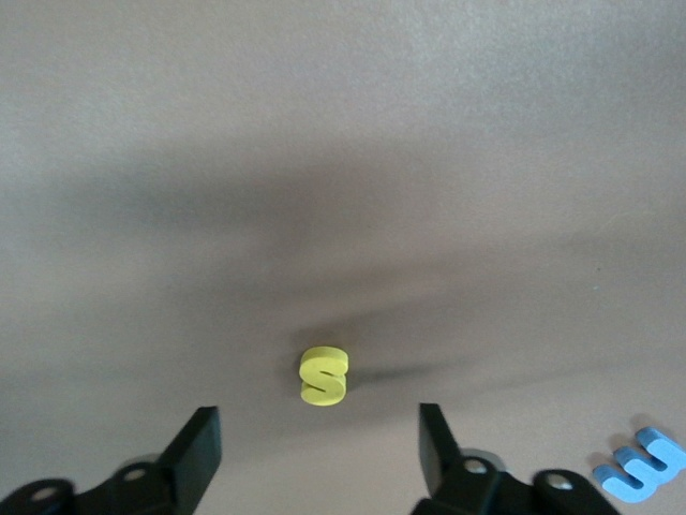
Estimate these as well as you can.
how far is it the spot at pixel (211,333) to the spot at pixel (535,104)
[inches] Digits only.
5.9
Depth estimate for the spot at pixel (535,104), please. [inches] Digits only.
5.6
Compute the depth of the spot at pixel (432,408) in camera coordinates. [inches] Digits only.
5.8
Find the depth of the spot at pixel (143,188). [inches] Digits only.
6.0
The spot at pixel (143,188) from the spot at pixel (478,103), distance in inches? Digits only.
4.9
Which one is closer to the lens, the spot at pixel (211,333) or the spot at pixel (478,103), in this image?
spot at pixel (478,103)
Calculate the distance from the spot at pixel (432,408) to the spot at pixel (17,494). [inches] Digits only.
4.7
